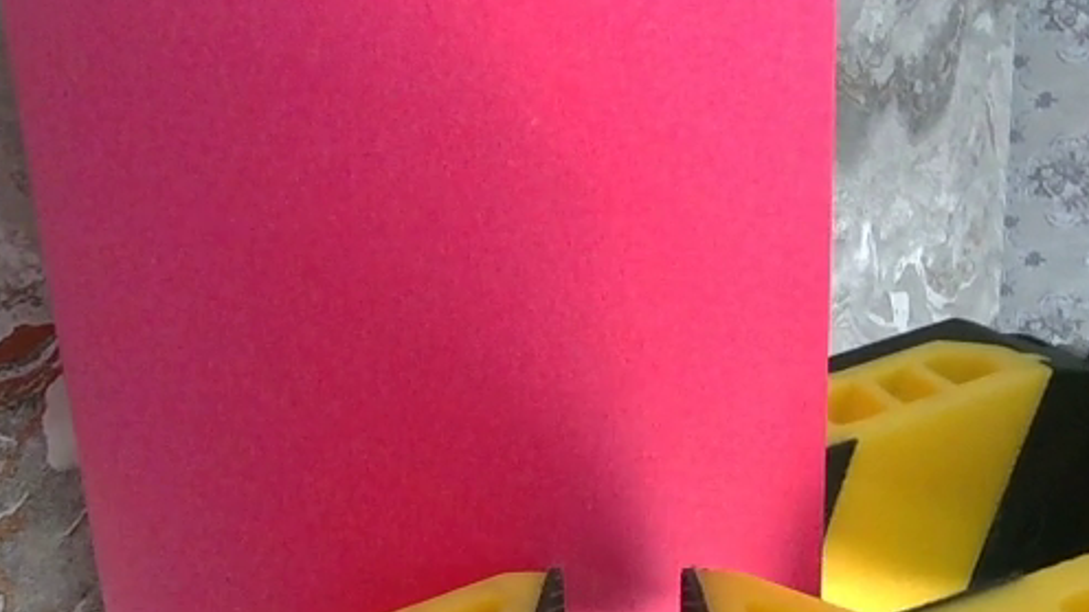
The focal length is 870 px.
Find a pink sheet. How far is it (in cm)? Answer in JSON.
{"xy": [431, 170], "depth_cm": 8.3}
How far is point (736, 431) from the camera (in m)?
0.10
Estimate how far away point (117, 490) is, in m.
0.09
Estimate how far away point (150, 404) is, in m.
0.09
